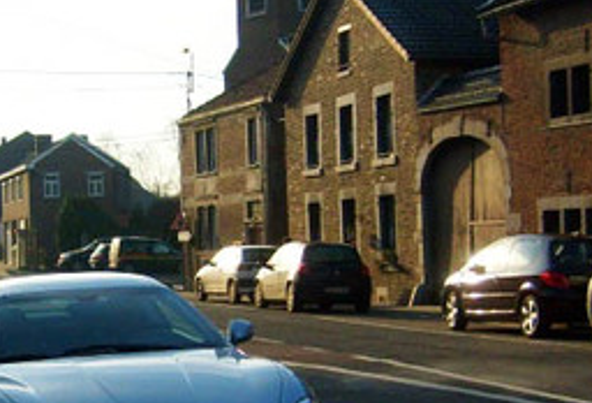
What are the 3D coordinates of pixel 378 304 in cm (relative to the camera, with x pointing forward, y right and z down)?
(3634, 217, 276)

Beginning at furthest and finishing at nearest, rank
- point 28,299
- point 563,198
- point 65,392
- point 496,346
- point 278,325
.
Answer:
point 563,198 → point 278,325 → point 496,346 → point 28,299 → point 65,392

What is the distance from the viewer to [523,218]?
3057 centimetres

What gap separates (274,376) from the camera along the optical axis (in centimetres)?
722

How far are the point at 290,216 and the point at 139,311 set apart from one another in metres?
35.5

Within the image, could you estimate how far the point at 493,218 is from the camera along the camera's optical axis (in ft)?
107

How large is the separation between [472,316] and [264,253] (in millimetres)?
13387

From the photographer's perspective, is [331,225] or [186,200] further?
[186,200]

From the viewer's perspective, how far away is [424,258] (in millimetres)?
34771

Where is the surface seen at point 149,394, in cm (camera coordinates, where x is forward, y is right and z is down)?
(674, -74, 98)

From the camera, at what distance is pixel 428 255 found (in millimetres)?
34786

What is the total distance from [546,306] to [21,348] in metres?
14.7

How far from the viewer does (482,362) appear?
54.6 ft

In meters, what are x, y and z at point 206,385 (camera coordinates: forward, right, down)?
(6.92, -0.46, 0.95)

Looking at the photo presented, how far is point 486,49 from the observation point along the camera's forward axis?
3685cm

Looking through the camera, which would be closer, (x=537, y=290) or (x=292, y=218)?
(x=537, y=290)

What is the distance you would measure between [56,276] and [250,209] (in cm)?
3805

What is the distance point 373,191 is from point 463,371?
2252 cm

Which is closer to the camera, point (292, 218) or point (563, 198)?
point (563, 198)

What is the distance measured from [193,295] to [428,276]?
11.7 meters

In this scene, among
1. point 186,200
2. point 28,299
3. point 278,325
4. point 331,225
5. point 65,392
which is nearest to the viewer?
point 65,392

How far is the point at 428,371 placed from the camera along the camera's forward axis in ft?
50.4

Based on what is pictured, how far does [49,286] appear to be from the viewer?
28.2 ft
